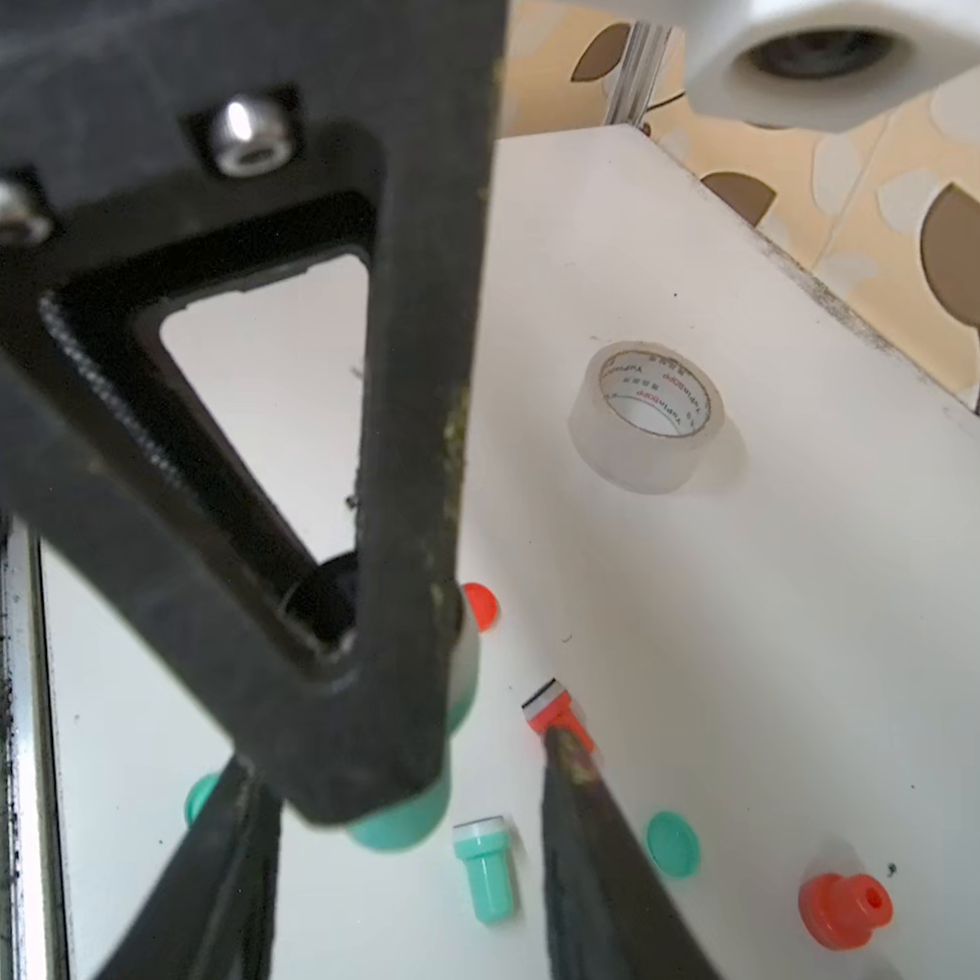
[request] If the gripper moves 20 cm in the direction it points, is it still short of the tape roll, or not?
Options: Yes | No
[reply] Yes
[request] If the gripper moves 20 cm in the direction it points, is it still short of the small green plastic stamp at pixel (x=478, y=837), or not?
Options: Yes | No
[reply] No
[request] By how much, and which way, is the small green plastic stamp at pixel (x=478, y=837) off to the side of the gripper?
Options: left 3.0 cm | right 3.0 cm
[reply] right 3.0 cm
[request] The tape roll - right of the hand or not?
Options: Yes | No
[reply] Yes
[request] up or down in the cam view to aim at the small green plastic stamp at pixel (x=478, y=837)
Options: up | down
[reply] down
